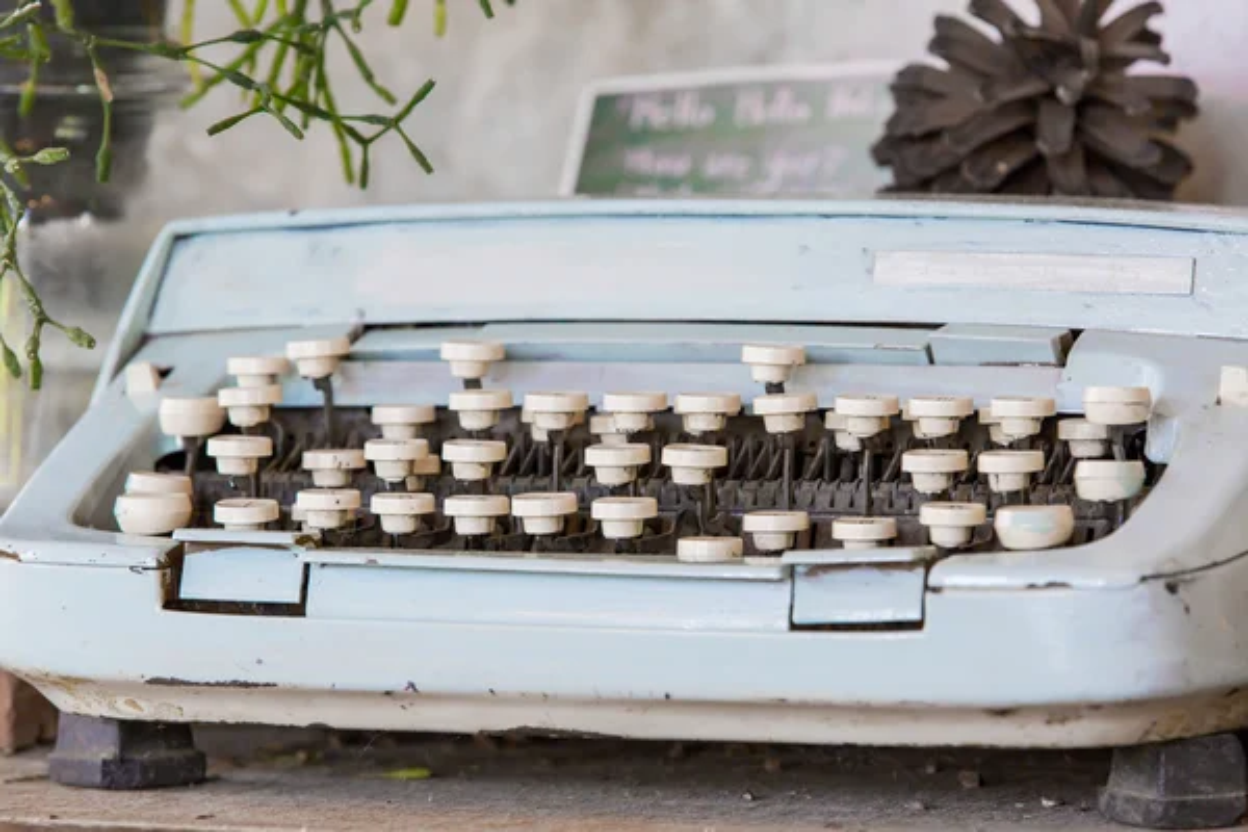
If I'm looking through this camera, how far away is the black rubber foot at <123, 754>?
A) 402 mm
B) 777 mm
B) 777 mm
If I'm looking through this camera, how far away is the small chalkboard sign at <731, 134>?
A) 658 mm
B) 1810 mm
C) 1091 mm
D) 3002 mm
C) 1091 mm
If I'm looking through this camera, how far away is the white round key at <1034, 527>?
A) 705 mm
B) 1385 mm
A) 705 mm
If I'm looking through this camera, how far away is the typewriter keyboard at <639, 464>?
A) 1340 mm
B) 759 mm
B) 759 mm
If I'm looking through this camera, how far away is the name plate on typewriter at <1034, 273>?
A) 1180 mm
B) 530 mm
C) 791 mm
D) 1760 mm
C) 791 mm
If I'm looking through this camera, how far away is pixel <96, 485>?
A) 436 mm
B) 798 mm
B) 798 mm
